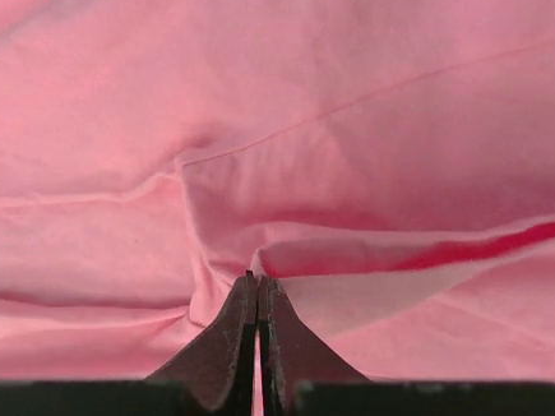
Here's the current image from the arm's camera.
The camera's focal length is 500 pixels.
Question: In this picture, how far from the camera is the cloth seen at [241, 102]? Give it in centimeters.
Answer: 18.8

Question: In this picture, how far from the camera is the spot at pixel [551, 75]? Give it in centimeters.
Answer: 16.0

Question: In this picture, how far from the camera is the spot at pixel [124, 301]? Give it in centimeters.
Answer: 24.2

